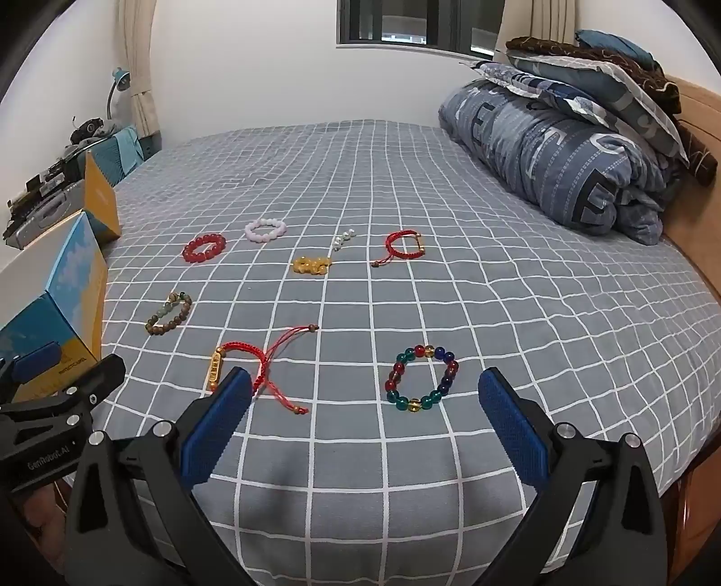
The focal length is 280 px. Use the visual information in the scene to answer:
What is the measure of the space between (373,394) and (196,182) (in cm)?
81.5

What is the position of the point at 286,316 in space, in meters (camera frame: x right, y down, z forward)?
(-0.081, 0.022, 0.269)

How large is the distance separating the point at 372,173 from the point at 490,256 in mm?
447

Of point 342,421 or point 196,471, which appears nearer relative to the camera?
point 196,471

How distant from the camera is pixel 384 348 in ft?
0.806

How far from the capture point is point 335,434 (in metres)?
0.178

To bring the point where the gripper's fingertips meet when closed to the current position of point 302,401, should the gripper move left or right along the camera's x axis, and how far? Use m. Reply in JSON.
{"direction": "left", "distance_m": 0.053}

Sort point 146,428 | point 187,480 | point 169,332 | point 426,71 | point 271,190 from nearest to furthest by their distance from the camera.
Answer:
1. point 187,480
2. point 146,428
3. point 169,332
4. point 271,190
5. point 426,71

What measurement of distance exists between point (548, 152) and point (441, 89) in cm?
78.0

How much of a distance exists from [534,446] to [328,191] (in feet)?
1.931

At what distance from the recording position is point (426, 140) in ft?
3.023

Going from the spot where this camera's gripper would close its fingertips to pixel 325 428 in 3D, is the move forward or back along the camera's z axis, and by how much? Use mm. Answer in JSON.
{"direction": "forward", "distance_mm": 53}

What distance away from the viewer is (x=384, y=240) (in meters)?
0.389

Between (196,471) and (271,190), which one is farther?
(271,190)

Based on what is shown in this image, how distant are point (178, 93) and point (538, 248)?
158.9 cm

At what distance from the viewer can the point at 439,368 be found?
0.231 meters

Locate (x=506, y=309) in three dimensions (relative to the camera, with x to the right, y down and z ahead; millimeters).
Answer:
(154, 18, 283)

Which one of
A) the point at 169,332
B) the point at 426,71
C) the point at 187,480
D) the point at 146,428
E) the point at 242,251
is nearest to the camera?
the point at 187,480

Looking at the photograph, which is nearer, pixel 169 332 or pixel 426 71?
pixel 169 332

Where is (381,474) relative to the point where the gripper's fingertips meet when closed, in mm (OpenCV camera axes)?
(8, 81, 24)

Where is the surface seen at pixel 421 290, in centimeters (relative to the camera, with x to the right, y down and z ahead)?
(5.9, -0.4, 30.5)

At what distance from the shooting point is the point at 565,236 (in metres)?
0.419

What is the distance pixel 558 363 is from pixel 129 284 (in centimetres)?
54.7

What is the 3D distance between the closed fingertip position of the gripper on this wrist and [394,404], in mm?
91

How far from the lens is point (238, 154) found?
0.857m

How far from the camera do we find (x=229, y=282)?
30.4 centimetres

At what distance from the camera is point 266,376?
0.703ft
